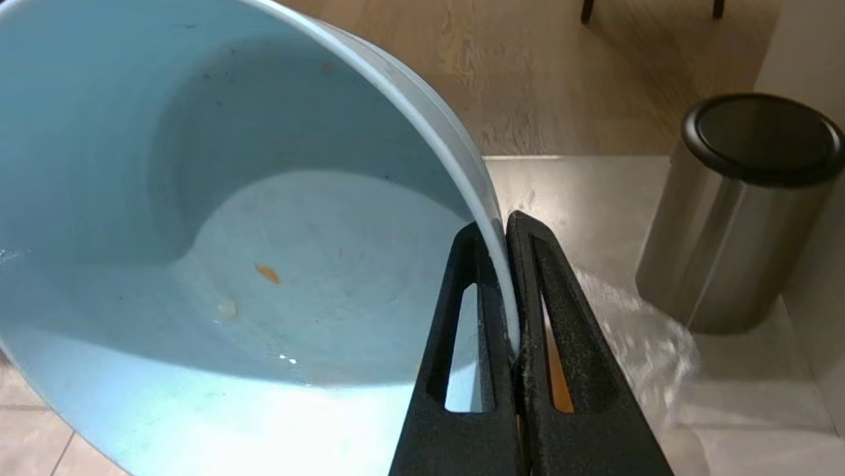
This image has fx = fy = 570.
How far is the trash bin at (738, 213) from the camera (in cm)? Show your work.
Real span ≈ 19.9 cm
Edges: (668, 177), (802, 246)
Span in pixels = √((802 − 668)² + (246 − 177)²) = 151 px
Depth = focal length × real span / span in pixels = 570 × 19.9 / 151 = 75.1 cm
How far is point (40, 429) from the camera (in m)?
0.850
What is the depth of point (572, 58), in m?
1.527
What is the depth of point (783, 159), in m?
0.708
